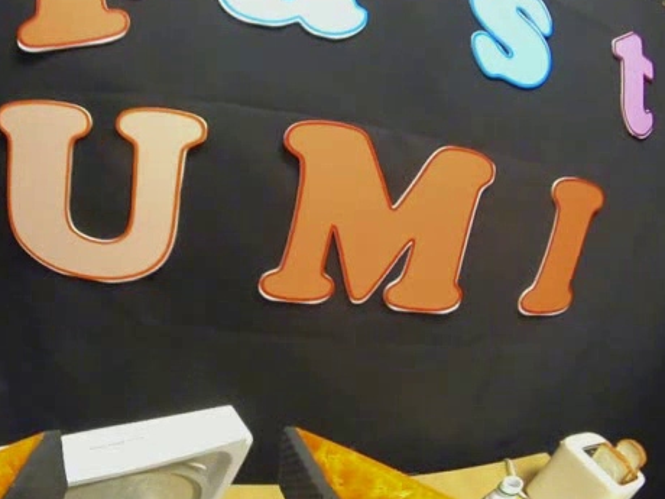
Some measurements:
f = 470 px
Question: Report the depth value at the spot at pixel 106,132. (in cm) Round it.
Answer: Somewhere near 55 cm.

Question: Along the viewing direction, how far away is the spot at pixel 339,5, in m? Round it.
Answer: It's about 0.59 m away.

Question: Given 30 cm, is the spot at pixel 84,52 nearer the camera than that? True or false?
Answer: false

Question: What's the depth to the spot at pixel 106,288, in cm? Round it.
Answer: 61 cm.

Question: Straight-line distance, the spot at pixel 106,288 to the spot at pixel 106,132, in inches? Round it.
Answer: 10 in

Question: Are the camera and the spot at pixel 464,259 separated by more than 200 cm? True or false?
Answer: false

